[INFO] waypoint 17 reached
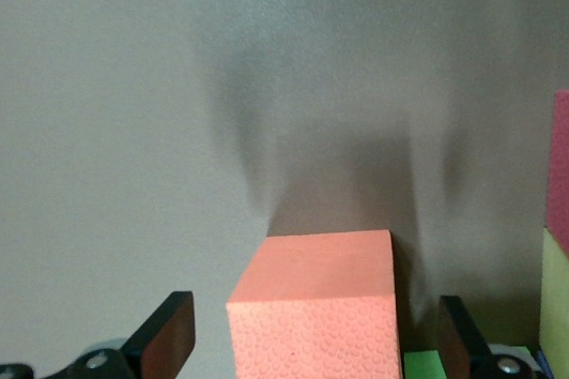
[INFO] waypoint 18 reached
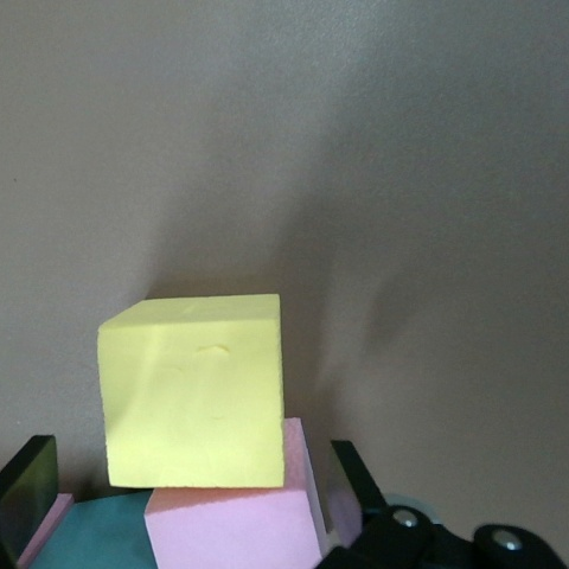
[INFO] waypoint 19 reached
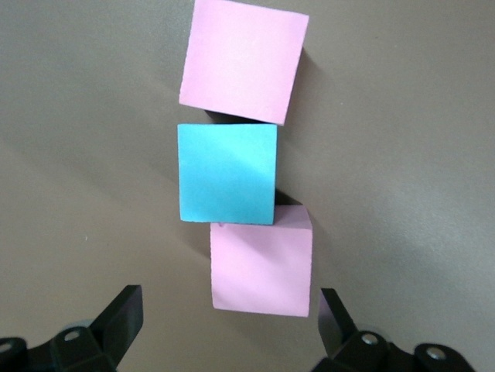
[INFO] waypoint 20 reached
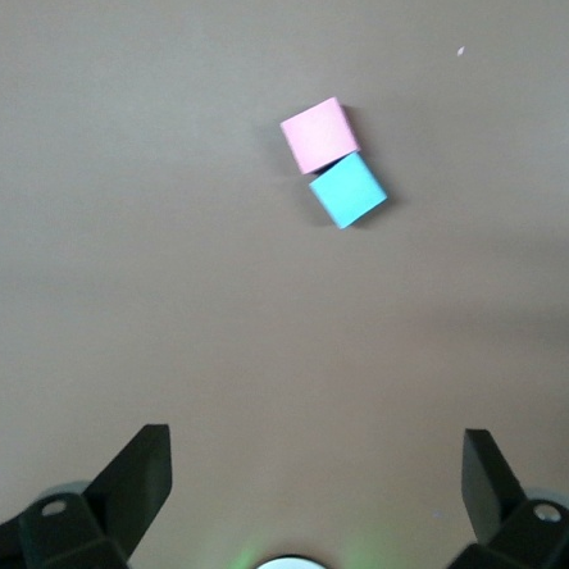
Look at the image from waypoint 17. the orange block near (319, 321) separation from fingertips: 0.027 meters
